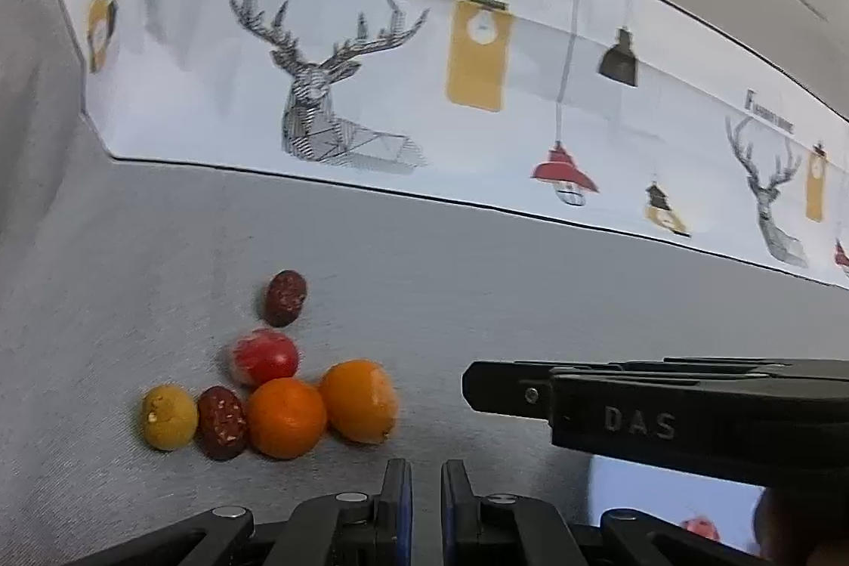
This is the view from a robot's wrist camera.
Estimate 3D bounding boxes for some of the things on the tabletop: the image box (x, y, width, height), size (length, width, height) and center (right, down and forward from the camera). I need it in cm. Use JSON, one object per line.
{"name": "small yellow fruit", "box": [141, 384, 58, 67], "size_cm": [2.3, 2.3, 2.3], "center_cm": [-11.0, 5.9, 22.1]}
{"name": "brown dried date", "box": [197, 386, 51, 75], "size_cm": [2.7, 2.1, 1.8], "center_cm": [-9.1, 6.3, 23.2]}
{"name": "orange fruit", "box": [246, 377, 82, 82], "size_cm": [3.4, 3.0, 2.6], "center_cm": [-6.3, 6.3, 24.1]}
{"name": "orange fruit", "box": [320, 359, 79, 85], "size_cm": [3.8, 2.9, 2.9], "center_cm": [-3.2, 5.9, 26.0]}

